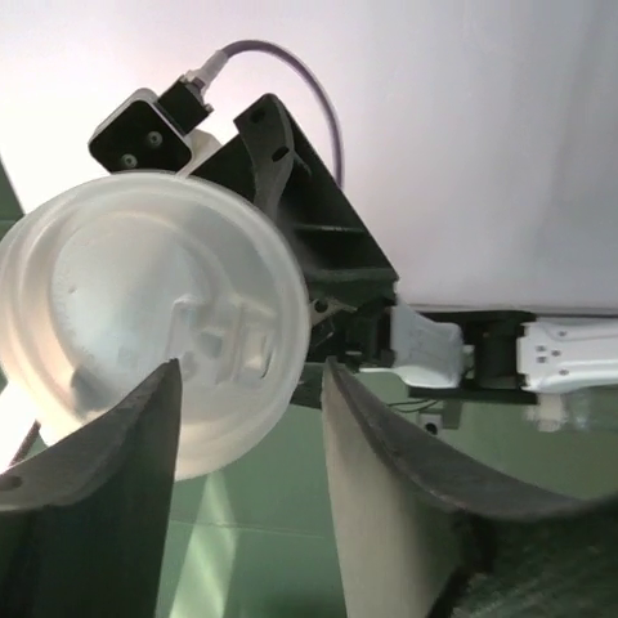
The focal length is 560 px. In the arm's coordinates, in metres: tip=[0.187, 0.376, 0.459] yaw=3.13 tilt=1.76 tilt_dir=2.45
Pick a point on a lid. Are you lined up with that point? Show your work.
Lid: pixel (144, 276)
Going straight down, the gripper lands at: (251, 372)
Error right in the picture ≈ 0.005 m (as if seen from straight overhead; perspective puts the point's pixel left of the landing spot)
Error up in the picture ≈ -0.024 m (as if seen from straight overhead; perspective puts the point's pixel above the landing spot)
Picture right, in the arm's axes = (cos(yaw), sin(yaw)) = (cos(3.13), sin(3.13)) = (-1.000, 0.012)
Picture up, in the arm's axes = (-sin(yaw), cos(yaw)) = (-0.012, -1.000)
Move = error right × picture right + error up × picture up = 0.005 × (-1.000, 0.012) + (-0.024) × (-0.012, -1.000) = (-0.005, 0.024) m
Target = tip + move = (0.187, 0.376) + (-0.005, 0.024) = (0.182, 0.400) m
Length of the move = √((-0.005)² + 0.024²) = 0.025 m
Lined up (within 0.02 m)? 0.025 ≥ 0.02, so no
